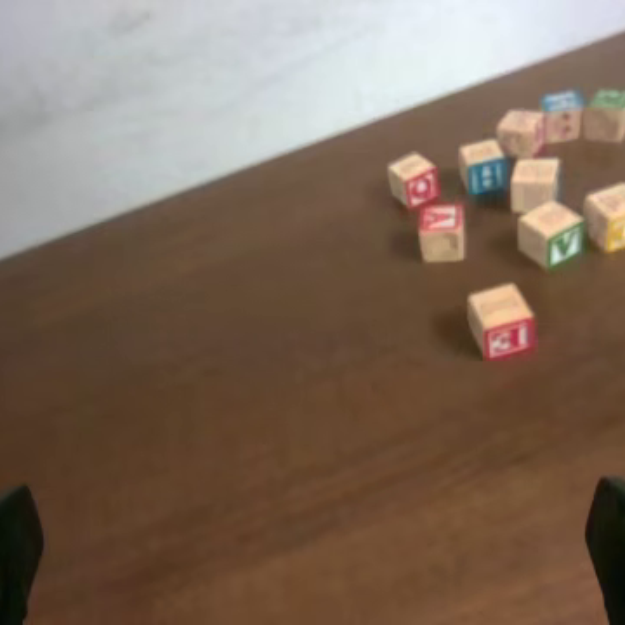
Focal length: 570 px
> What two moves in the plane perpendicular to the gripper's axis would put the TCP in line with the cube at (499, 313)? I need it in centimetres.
It's 10.9 centimeters right and 7.7 centimeters down in the gripper's frame.
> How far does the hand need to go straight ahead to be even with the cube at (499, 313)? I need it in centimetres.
That'd be 23.4 centimeters.
